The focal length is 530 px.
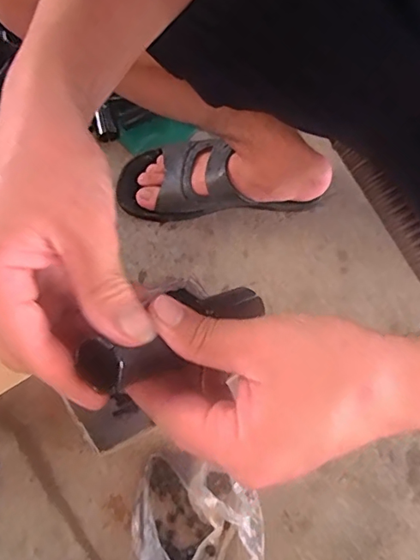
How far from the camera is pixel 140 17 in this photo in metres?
0.306

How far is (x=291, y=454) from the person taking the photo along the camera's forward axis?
243mm

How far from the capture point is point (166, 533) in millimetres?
635

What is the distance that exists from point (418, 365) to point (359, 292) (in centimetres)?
48.8

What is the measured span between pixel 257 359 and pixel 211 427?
39 millimetres

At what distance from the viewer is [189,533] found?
25.17 inches

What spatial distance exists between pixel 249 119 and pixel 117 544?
1.670ft

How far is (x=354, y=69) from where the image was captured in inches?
18.82

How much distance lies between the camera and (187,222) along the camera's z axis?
730 mm

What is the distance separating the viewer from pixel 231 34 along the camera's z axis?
48.1 centimetres

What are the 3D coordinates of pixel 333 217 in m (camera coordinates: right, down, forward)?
(0.174, -0.089, 0.747)

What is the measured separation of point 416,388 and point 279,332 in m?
0.065

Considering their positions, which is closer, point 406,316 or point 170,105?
point 170,105

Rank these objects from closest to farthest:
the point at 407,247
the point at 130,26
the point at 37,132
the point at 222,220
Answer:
1. the point at 37,132
2. the point at 130,26
3. the point at 407,247
4. the point at 222,220

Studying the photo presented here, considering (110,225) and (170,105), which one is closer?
(110,225)

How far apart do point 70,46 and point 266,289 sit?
1.623 ft

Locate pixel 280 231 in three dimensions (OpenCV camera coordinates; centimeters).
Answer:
(9.8, -6.9, 73.7)

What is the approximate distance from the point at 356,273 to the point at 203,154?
0.264 m

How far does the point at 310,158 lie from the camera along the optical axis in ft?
2.101

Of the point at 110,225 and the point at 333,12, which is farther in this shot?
the point at 333,12

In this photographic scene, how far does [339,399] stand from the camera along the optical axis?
0.788 feet

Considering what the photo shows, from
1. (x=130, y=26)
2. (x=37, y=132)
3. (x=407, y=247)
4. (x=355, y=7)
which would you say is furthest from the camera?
(x=407, y=247)

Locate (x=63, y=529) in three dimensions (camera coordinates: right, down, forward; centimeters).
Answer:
(-17.3, 29.3, 63.3)
